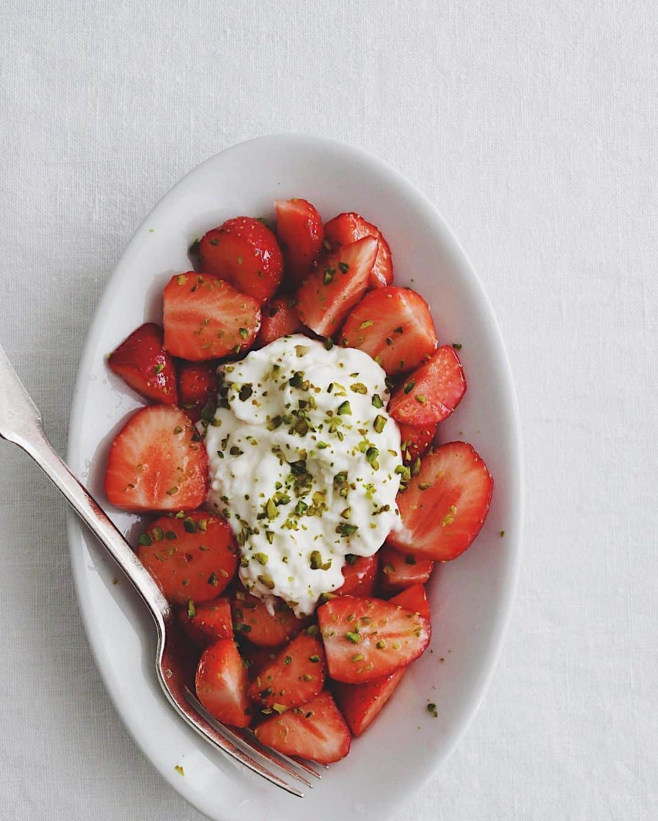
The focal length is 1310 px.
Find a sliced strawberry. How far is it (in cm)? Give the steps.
Location: (445, 504)
Edges: (417, 557), (471, 447)
Size in pixels = sqrt((471 - 417)^2 + (557 - 447)^2) = 123 px
True size: about 3.3 cm
Distance from the camera = focal length * true size / size in pixels = 1310 * 3.3 / 123 = 35.1 cm
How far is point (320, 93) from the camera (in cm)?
39.6
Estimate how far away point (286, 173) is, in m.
0.362
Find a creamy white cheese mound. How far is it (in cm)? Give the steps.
Location: (303, 465)
Edges: (301, 615), (306, 336)
Size in pixels = sqrt((306 - 301)^2 + (615 - 336)^2) = 279 px
True size: about 7.5 cm
Distance from the camera = focal length * true size / size in pixels = 1310 * 7.5 / 279 = 35.2 cm
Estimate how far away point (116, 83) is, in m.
0.394
